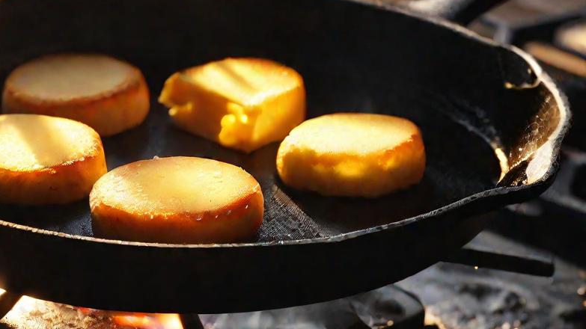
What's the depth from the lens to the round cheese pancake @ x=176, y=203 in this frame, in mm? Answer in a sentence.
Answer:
The camera sees the round cheese pancake @ x=176, y=203 at a depth of 534 mm.
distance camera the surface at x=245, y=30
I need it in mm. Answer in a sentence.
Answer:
The scene depth at the surface at x=245, y=30 is 708 mm.
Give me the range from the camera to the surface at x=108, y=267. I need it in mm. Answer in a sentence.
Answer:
In camera coordinates, the surface at x=108, y=267 has a depth of 468 mm.
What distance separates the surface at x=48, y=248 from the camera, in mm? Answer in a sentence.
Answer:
The picture puts the surface at x=48, y=248 at a depth of 465 mm.
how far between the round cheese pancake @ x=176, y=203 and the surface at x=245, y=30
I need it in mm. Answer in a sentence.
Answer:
The real-world distance between the round cheese pancake @ x=176, y=203 and the surface at x=245, y=30 is approximately 196 mm.
